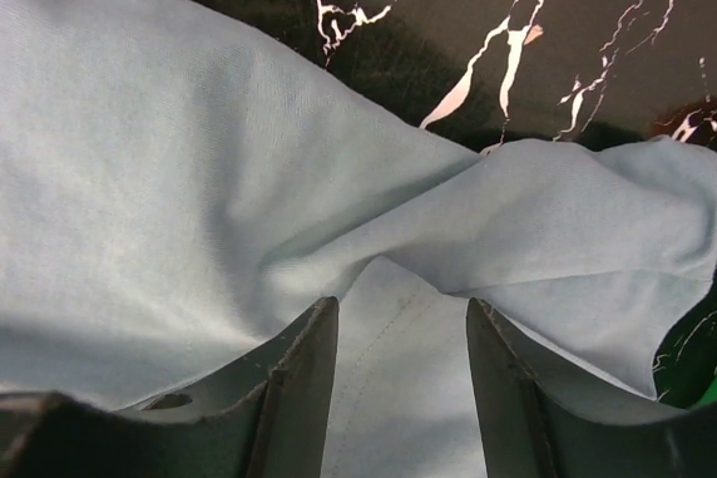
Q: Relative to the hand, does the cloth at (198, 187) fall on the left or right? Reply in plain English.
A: left
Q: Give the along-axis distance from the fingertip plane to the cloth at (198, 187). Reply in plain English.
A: 2.0 cm forward.
